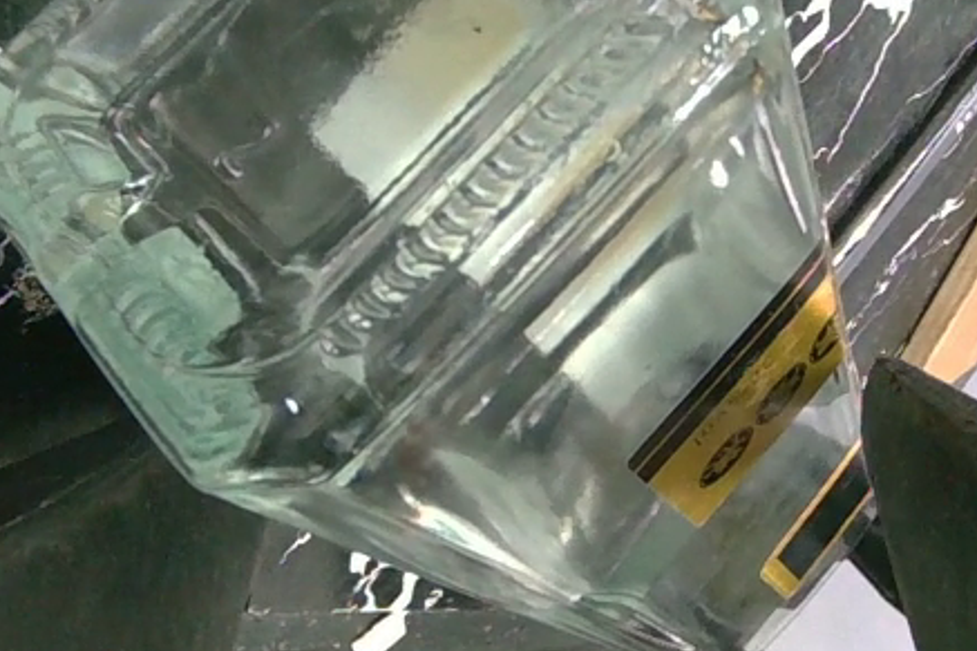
required lateral move for the bottle near column 383, row 148: Left
